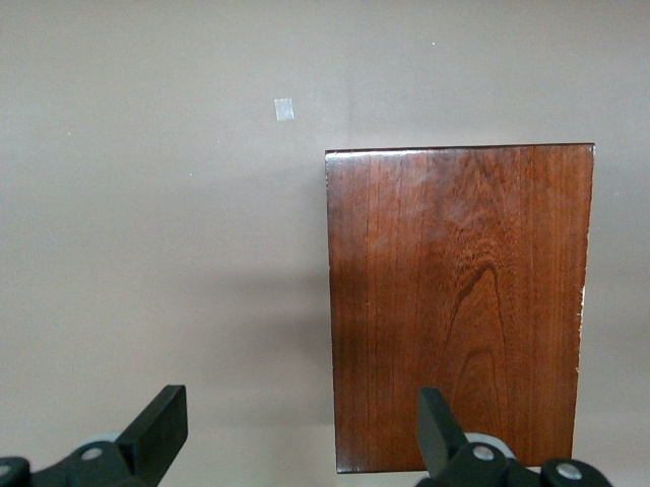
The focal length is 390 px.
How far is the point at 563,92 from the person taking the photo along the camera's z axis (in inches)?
22.01

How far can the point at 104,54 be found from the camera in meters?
0.549

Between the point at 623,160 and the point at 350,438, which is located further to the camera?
the point at 623,160

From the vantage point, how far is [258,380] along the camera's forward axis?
63.0 centimetres

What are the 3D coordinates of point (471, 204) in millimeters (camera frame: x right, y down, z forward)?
(138, -42, 377)

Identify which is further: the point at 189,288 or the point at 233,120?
the point at 189,288

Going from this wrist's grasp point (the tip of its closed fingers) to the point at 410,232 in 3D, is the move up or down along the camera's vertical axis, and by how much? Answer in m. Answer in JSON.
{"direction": "up", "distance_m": 0.077}

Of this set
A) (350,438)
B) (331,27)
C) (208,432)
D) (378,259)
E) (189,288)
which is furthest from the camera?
(208,432)

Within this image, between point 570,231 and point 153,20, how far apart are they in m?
0.587

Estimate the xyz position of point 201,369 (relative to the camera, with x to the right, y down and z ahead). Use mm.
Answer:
(-202, 195, 626)

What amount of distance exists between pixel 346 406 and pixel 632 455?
57.1 cm

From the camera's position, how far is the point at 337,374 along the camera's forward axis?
0.404 meters

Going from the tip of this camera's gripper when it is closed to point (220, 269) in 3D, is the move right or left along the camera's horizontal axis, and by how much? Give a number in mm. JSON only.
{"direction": "left", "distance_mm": 153}

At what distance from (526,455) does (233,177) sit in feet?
1.664

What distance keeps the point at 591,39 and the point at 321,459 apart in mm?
757

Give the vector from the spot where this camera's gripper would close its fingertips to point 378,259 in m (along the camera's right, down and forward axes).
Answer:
(0.059, -0.051, 0.220)

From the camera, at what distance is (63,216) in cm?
58.7

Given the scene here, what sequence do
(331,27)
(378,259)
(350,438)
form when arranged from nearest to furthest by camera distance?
(378,259) → (350,438) → (331,27)

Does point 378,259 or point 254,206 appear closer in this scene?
point 378,259

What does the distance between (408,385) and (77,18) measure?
0.645m

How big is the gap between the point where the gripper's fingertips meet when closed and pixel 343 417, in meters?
0.275

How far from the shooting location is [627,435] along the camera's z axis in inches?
25.43

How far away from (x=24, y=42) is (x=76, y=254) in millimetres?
304

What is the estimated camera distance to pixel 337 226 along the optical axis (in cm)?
37.9

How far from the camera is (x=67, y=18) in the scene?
0.542 meters

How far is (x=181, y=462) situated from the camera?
653 mm

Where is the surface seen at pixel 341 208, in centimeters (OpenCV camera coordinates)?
(1.3, -3.8, 37.6)
